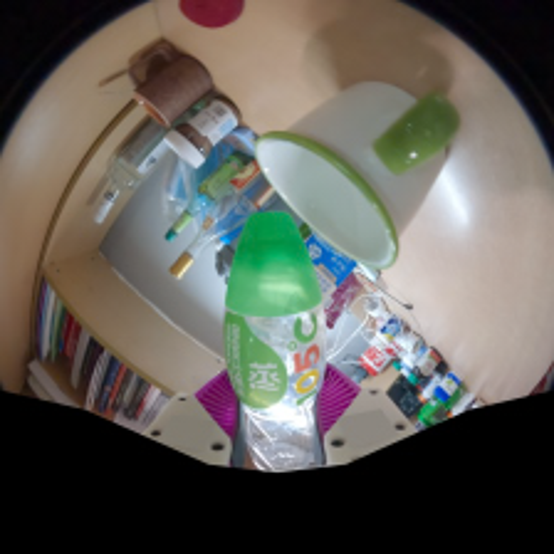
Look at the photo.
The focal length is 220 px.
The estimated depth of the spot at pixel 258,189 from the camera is 35.7 cm.
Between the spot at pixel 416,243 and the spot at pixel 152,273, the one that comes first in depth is the spot at pixel 416,243.
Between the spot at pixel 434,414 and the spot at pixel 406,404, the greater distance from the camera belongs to the spot at pixel 406,404.
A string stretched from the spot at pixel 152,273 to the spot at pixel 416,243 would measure 71.3 cm.
